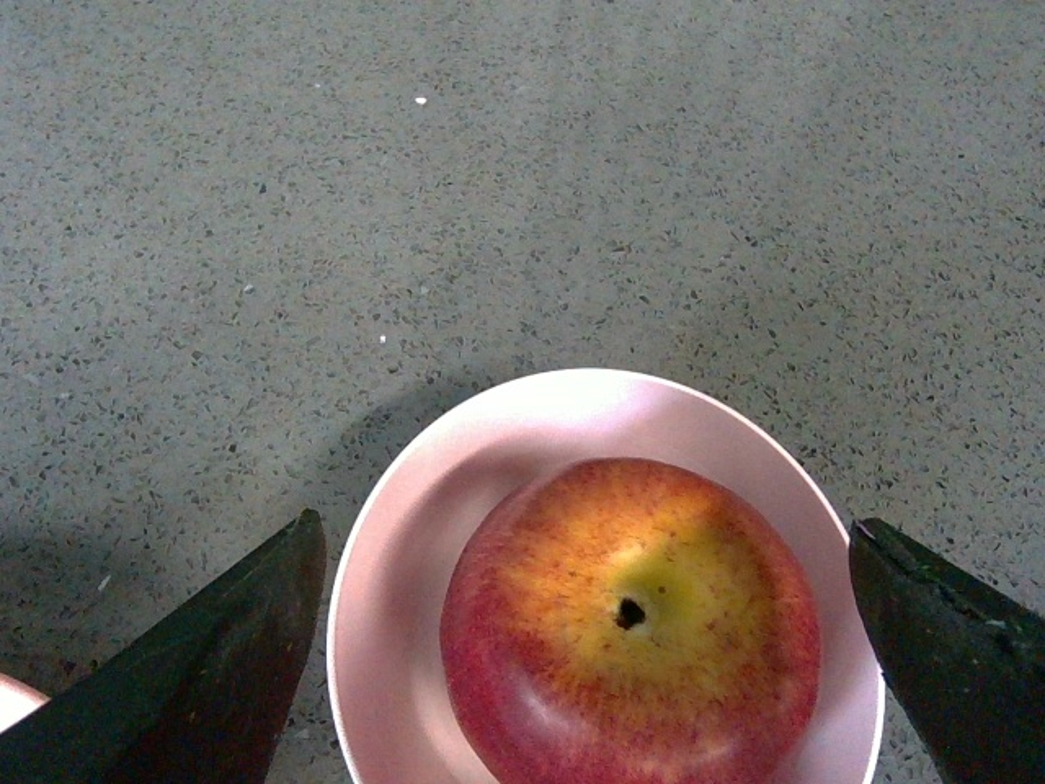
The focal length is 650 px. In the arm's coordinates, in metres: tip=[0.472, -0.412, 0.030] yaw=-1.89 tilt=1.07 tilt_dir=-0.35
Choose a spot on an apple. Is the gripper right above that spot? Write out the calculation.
Apple: pixel (629, 629)
Spot straight below the gripper: (565, 566)
Offset right in the picture ≈ 0.011 m
Offset up in the picture ≈ -0.011 m
Picture right, in the arm's axes = (cos(yaw), sin(yaw)) = (cos(-1.89), sin(-1.89)) = (-0.314, -0.949)
Picture up, in the arm's axes = (-sin(yaw), cos(yaw)) = (0.949, -0.314)
Move = offset right * picture right + offset up * picture up = 0.011 * (-0.314, -0.949) + (-0.011) * (0.949, -0.314) = (-0.014, -0.007) m
Goal = tip + move = (0.472, -0.412) + (-0.014, -0.007) = (0.458, -0.419) m
Length of the move = sqrt((-0.014)^2 + (-0.007)^2) = 0.016 m
Lined up (within 0.02 m)? 0.016 < 0.02, so yes
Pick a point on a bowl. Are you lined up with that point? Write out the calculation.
Bowl: pixel (539, 423)
Spot straight below the gripper: (565, 566)
Offset right in the picture ≈ -0.001 m
Offset up in the picture ≈ 0.046 m
Picture right, in the arm's axes = (cos(yaw), sin(yaw)) = (cos(-1.89), sin(-1.89)) = (-0.314, -0.949)
Picture up, in the arm's axes = (-sin(yaw), cos(yaw)) = (0.949, -0.314)
Move = offset right * picture right + offset up * picture up = -0.001 * (-0.314, -0.949) + 0.046 * (0.949, -0.314) = (0.044, -0.013) m
Goal = tip + move = (0.472, -0.412) + (0.044, -0.013) = (0.516, -0.425) m
Length of the move = sqrt(0.044^2 + (-0.013)^2) = 0.046 m
Lined up (within 0.02 m)? 0.046 >= 0.02, so no
